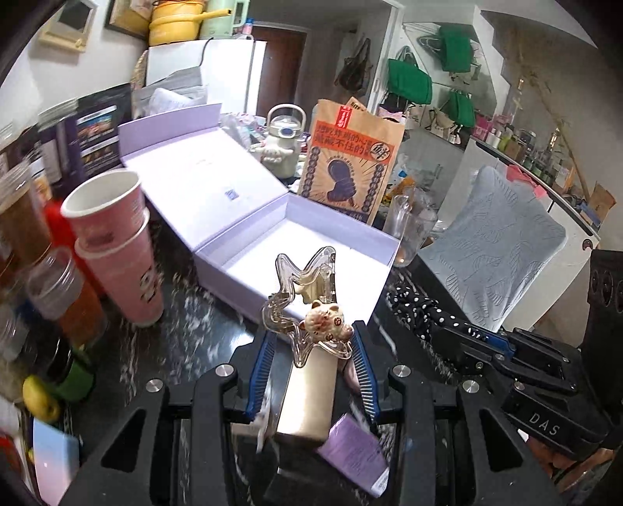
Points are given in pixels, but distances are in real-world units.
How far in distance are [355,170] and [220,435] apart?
0.412m

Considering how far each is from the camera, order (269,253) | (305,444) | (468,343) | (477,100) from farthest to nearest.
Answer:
(477,100)
(269,253)
(305,444)
(468,343)

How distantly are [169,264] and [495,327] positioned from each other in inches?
38.22

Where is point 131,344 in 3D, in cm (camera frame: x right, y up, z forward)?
(-21.9, -10.0, 22.0)

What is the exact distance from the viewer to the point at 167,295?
0.286m

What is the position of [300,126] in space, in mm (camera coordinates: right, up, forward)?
(-27, 342, 527)

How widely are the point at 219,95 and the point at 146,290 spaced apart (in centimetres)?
95.3

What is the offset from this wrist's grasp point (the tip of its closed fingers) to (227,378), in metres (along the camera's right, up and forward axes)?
(-0.029, -0.005, -0.058)

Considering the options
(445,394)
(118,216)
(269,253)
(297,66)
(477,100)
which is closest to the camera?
(445,394)

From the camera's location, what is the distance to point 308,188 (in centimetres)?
42.0

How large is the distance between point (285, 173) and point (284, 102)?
364.0 centimetres

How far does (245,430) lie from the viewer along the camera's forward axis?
18.9 centimetres

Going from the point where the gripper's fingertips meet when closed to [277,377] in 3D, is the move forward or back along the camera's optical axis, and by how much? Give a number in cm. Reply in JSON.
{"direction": "forward", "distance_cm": 11.0}

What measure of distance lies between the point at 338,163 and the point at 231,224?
208 mm

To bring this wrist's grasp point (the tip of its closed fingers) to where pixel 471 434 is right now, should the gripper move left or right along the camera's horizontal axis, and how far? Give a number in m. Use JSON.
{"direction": "right", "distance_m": 0.046}

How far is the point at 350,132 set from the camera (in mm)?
348

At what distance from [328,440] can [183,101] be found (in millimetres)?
682

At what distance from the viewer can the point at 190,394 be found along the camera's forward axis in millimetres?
67

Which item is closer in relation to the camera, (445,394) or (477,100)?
(445,394)

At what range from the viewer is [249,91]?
0.825 meters

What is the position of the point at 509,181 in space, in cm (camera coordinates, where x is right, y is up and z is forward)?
(77.0, 31.9, 64.8)

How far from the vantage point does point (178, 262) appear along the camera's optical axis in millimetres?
333

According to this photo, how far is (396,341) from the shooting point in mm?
299

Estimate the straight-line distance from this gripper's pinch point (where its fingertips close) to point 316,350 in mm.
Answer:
116

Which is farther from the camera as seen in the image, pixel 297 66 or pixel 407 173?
pixel 297 66

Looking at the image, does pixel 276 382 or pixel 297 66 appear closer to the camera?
pixel 276 382

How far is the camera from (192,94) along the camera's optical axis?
1.471 ft
